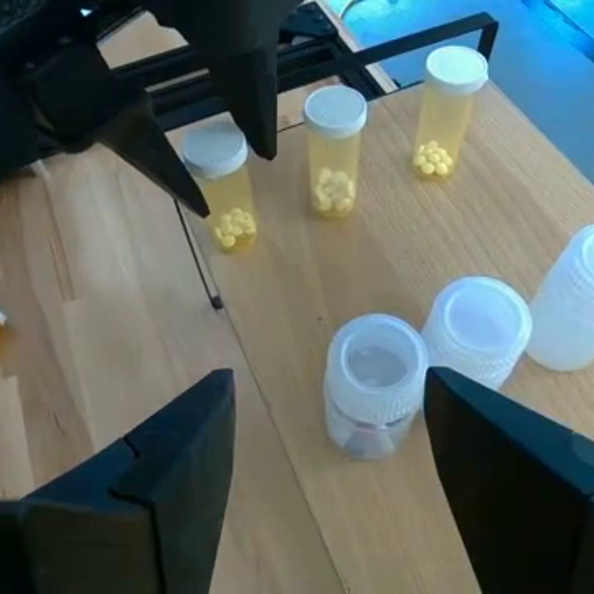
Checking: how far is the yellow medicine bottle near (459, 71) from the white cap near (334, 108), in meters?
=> The yellow medicine bottle near (459, 71) and the white cap near (334, 108) are 0.059m apart.
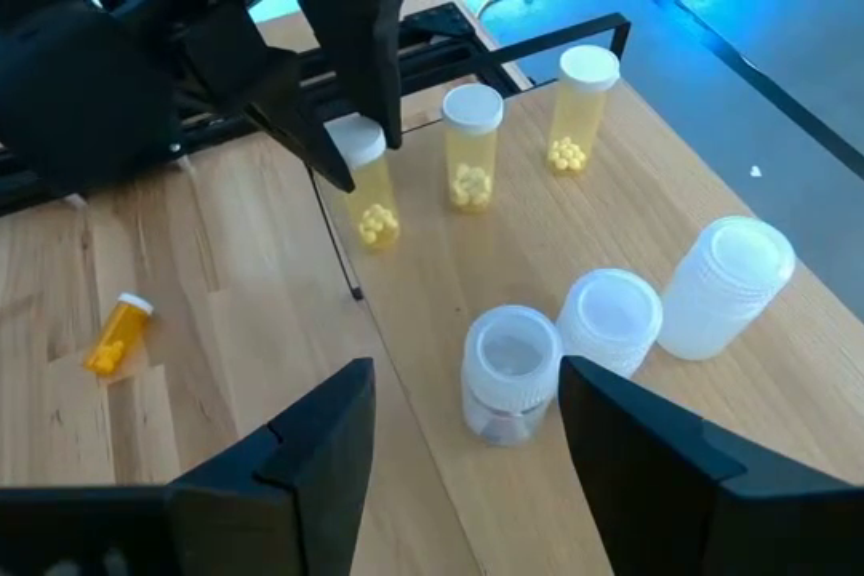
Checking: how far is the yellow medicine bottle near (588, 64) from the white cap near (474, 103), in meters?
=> The yellow medicine bottle near (588, 64) and the white cap near (474, 103) are 0.057m apart.
